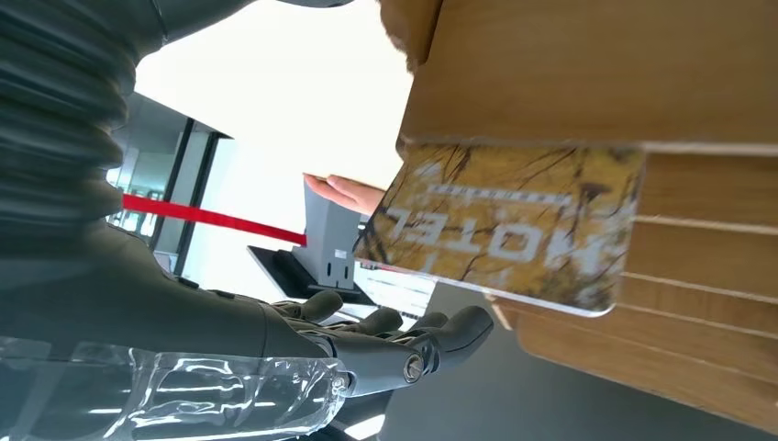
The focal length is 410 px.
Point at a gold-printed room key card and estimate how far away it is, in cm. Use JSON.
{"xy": [501, 220], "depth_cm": 8.6}
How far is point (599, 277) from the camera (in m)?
0.070
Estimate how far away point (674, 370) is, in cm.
16.6
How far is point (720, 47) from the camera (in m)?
0.078
